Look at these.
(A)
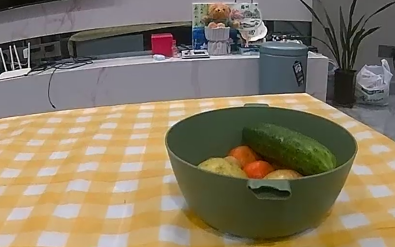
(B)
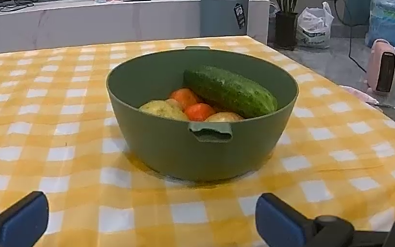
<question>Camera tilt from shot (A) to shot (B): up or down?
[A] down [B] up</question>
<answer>A</answer>
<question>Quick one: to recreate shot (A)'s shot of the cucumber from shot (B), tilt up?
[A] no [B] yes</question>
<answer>B</answer>
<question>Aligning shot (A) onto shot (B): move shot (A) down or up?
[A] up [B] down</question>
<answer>A</answer>
